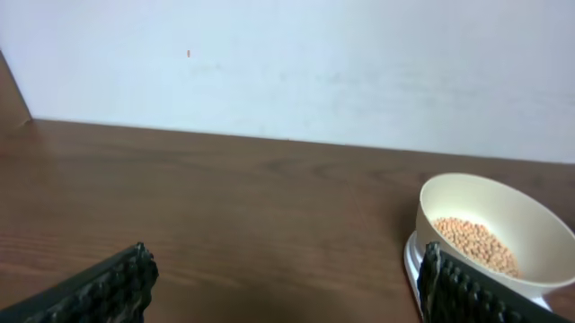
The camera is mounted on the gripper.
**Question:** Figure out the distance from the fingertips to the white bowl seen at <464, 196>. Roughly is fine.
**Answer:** Approx. 15 inches.

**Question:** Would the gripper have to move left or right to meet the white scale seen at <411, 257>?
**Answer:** Right.

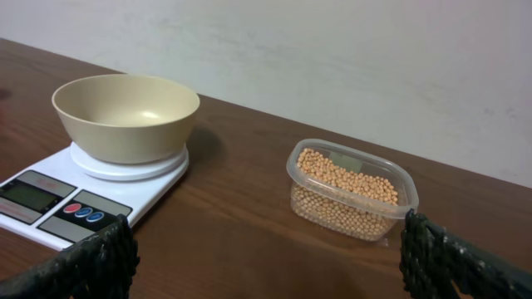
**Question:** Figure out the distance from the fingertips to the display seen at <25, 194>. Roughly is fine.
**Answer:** Approx. 12 inches.

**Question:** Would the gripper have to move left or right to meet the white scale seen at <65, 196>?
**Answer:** Left.

